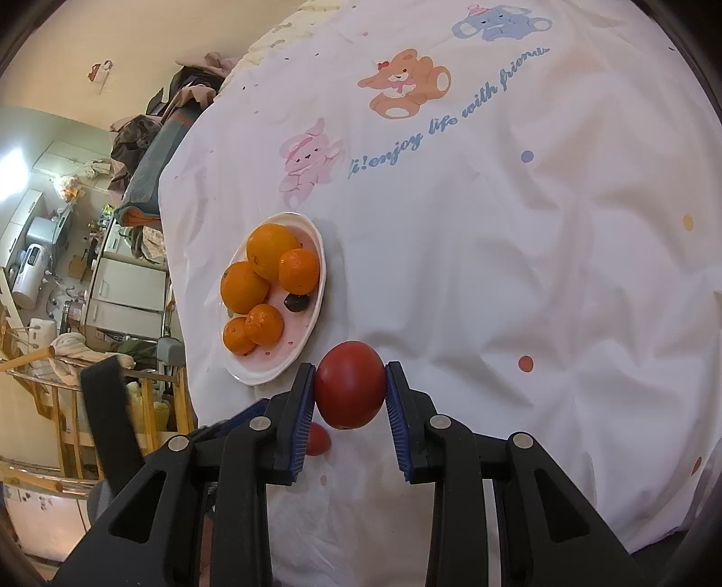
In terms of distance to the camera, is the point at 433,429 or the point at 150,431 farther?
the point at 150,431

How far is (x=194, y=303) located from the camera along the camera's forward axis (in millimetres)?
389

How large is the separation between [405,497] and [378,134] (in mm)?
316

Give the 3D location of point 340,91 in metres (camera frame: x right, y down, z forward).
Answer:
(-0.015, -0.295, 0.311)

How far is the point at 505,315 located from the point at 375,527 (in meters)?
0.17

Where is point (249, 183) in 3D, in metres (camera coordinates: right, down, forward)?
(-0.164, -0.190, 0.401)

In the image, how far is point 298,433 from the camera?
0.08 metres

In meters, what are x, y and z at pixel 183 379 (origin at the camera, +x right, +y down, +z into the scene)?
(-0.911, 0.426, 1.279)

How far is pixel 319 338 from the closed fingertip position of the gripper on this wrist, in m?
0.12

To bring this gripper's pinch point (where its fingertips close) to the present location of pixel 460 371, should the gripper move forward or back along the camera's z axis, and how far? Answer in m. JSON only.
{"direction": "forward", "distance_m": 0.033}

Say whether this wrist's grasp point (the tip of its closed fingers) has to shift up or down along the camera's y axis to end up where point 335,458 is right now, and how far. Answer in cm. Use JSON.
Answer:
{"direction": "down", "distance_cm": 9.6}

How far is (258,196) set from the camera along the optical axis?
376 mm

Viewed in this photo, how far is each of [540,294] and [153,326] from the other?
267.5 cm

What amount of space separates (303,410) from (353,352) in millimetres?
33

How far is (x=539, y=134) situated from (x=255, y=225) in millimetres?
352

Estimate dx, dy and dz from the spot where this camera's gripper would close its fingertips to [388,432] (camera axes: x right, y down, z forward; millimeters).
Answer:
(26, 59, 56)

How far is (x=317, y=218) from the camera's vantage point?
288mm

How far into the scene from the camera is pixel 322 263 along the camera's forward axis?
0.24 meters

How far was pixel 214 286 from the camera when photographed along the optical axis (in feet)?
1.28

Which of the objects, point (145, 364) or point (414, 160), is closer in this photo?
point (414, 160)

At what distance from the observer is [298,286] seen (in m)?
0.25

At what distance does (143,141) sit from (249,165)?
553 mm

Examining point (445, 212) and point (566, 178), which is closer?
point (566, 178)

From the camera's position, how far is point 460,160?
0.616 feet

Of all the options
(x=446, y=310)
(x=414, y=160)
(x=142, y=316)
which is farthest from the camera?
(x=142, y=316)

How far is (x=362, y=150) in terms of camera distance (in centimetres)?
24.9

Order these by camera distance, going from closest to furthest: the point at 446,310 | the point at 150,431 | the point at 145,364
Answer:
the point at 446,310 < the point at 150,431 < the point at 145,364
